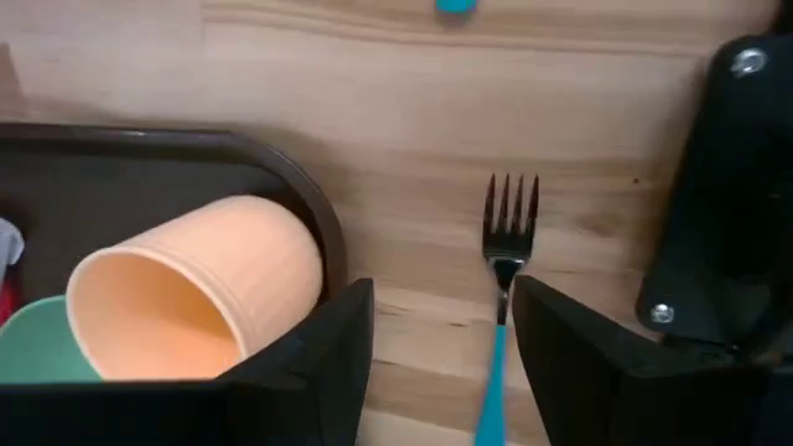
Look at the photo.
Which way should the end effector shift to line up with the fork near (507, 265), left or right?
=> Right.
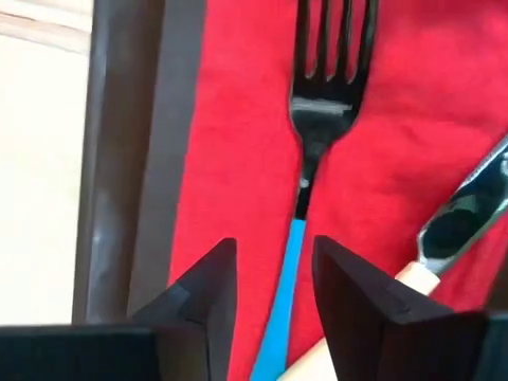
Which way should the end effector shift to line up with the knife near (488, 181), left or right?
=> Right.
